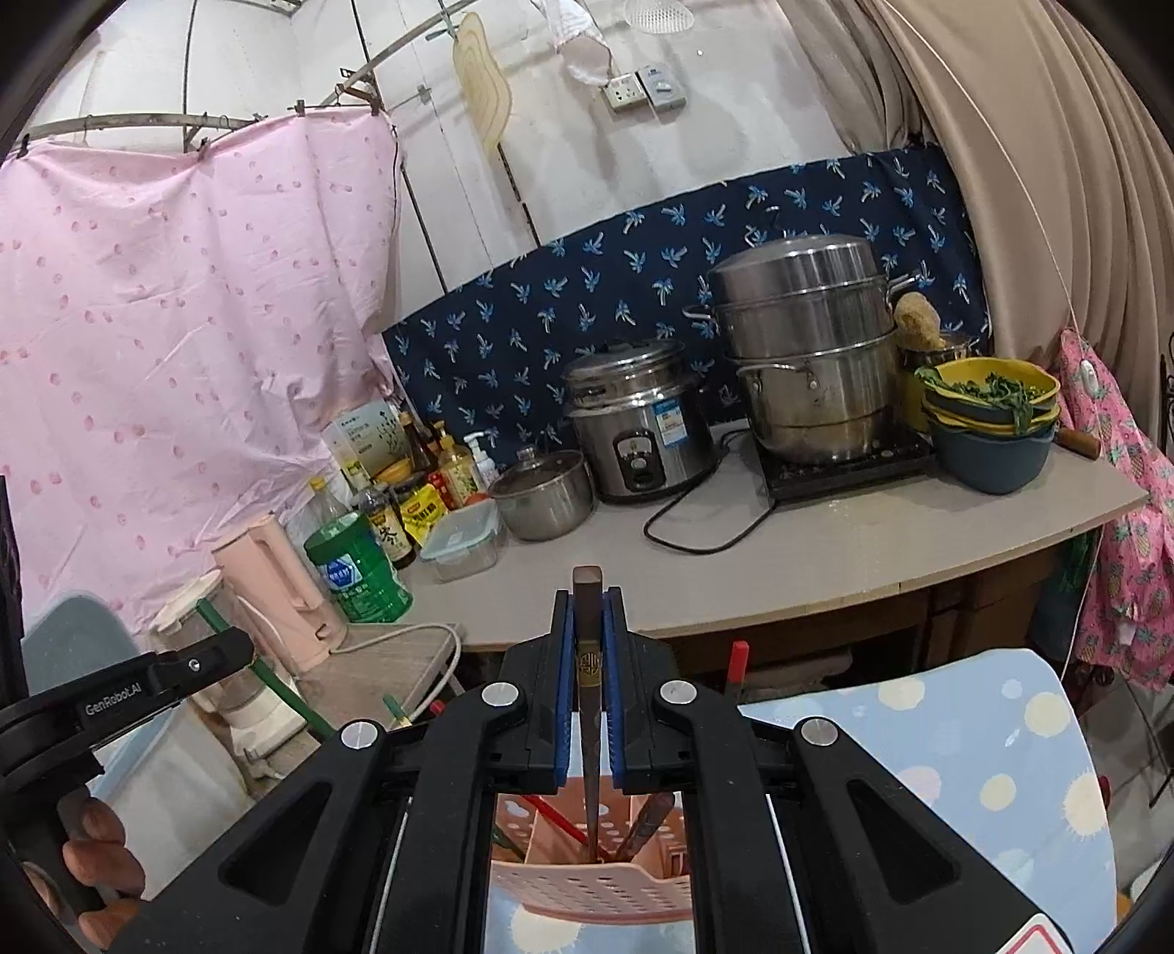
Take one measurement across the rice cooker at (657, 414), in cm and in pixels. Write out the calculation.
True size: about 22.8 cm
Edges: (576, 433), (702, 405)
Size in pixels = sqrt((702 - 576)^2 + (433 - 405)^2) = 129 px
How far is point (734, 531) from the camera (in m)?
0.634
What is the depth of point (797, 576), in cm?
49.8
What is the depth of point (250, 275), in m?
0.693
